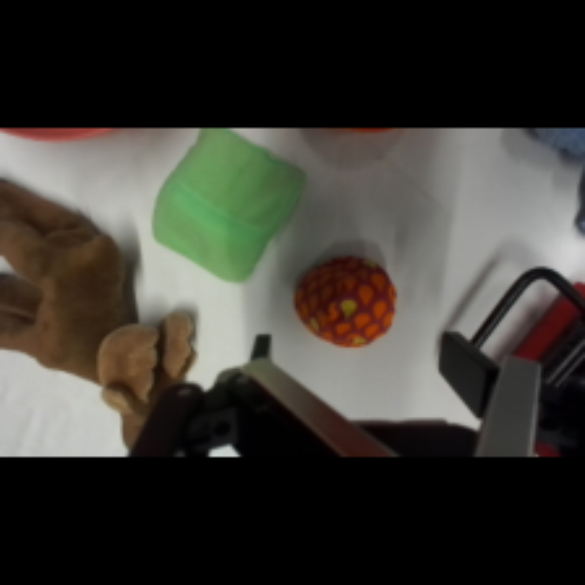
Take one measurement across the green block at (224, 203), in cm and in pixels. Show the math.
Real size ≈ 7.4 cm
Edge pixels: (172, 173), (276, 233)
Apparent size = √((276 − 172)² + (233 − 173)²) = 120 px
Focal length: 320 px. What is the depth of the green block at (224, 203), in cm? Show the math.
Distance from the camera = focal length × real size / apparent size = 320 × 7.4 / 120 = 19.7 cm
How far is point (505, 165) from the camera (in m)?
0.234
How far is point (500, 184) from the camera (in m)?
0.238
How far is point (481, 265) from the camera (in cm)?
25.7
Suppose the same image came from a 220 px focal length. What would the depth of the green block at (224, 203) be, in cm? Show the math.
Distance from the camera = focal length × real size / apparent size = 220 × 7.4 / 120 = 13.6 cm
